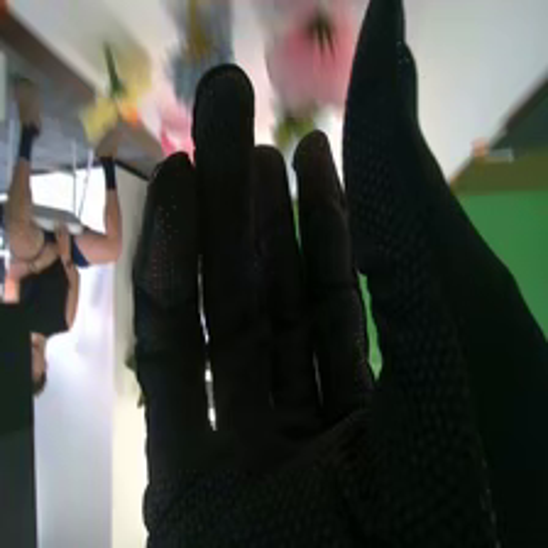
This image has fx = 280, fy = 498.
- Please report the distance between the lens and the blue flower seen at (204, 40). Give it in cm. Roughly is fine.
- It's 15 centimeters away.
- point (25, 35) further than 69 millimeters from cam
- Yes.
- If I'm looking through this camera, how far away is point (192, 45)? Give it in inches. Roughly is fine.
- 6 inches, roughly.
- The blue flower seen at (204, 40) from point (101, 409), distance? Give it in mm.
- My estimate is 3044 millimeters.
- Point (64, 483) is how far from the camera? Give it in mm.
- The camera is 2603 millimeters from point (64, 483).
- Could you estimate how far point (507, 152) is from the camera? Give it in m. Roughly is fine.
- Depth: 0.29 meters.
